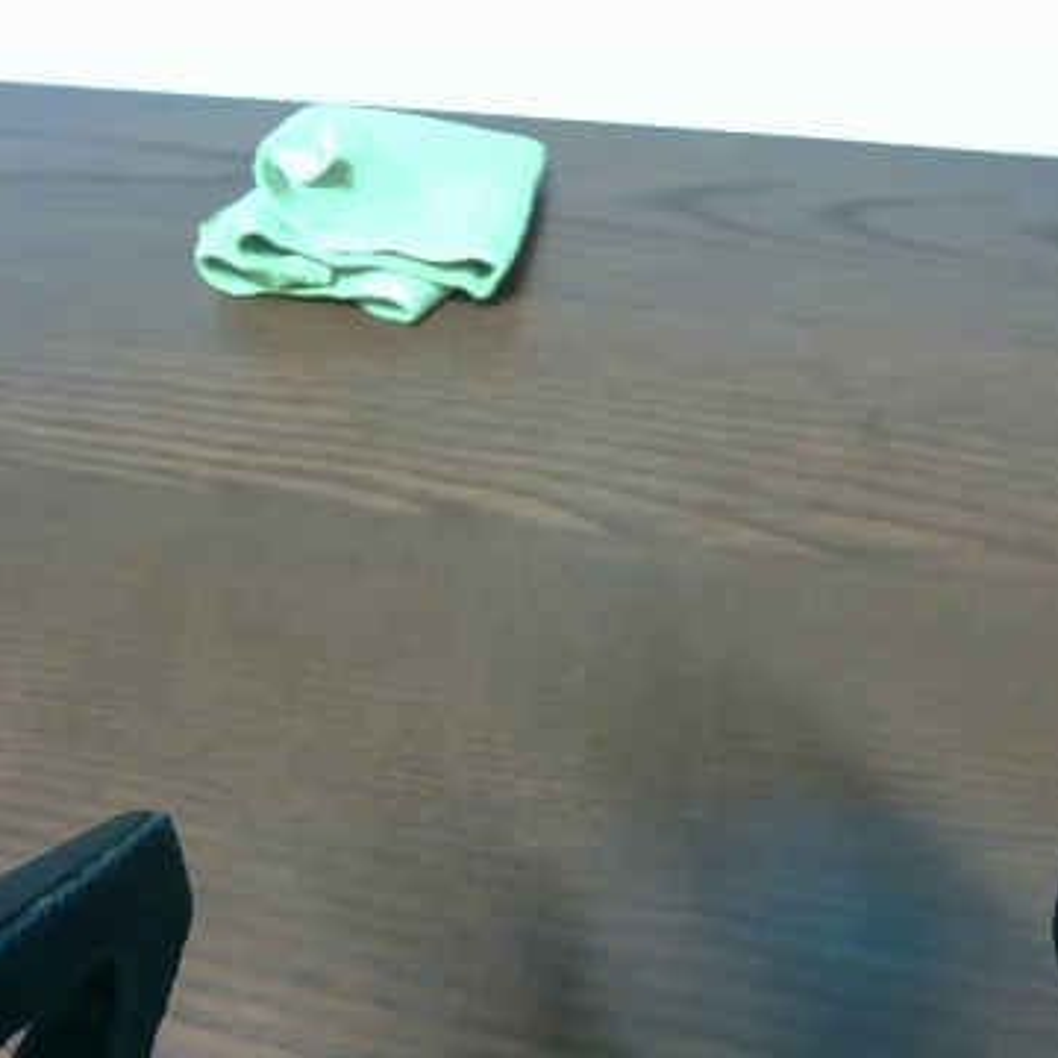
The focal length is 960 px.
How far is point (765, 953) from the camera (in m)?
0.225
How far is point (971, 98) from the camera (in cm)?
55.9
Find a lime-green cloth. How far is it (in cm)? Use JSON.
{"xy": [383, 216], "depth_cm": 42.4}
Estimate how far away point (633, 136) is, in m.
0.562
